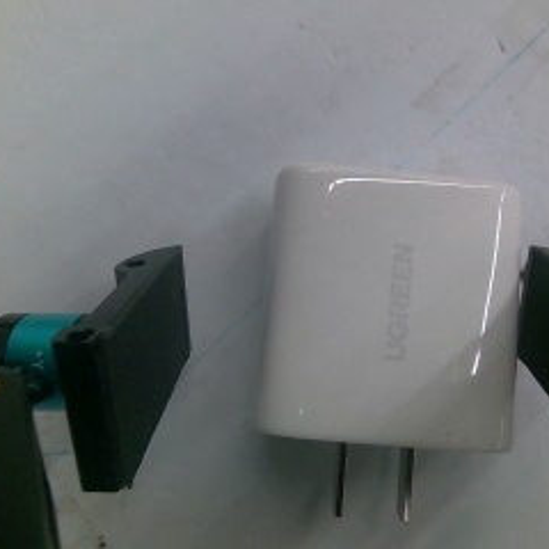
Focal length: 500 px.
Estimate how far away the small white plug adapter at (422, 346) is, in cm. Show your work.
Real size ≈ 4.2 cm
Edge pixels: (266, 336), (515, 352)
Apparent size = √((515 - 266)² + (352 - 336)²) = 250 px
Distance = focal length · real size / apparent size = 500 · 4.2 / 250 = 8.4 cm
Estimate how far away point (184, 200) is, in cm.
11.4
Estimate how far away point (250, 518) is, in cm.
10.5
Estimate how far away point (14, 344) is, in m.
0.074
